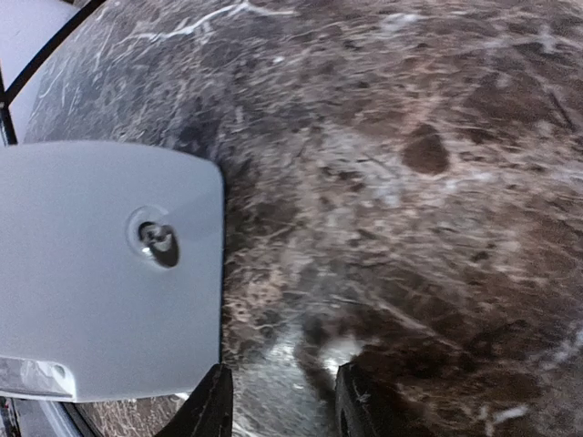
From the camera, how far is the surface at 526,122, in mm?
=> That's 72 millimetres.
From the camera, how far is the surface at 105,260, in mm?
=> That's 94 millimetres.
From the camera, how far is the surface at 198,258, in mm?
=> That's 122 millimetres.
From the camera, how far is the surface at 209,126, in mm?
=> That's 148 millimetres.
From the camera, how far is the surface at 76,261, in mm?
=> That's 87 millimetres.
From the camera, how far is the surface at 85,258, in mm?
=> That's 89 millimetres.
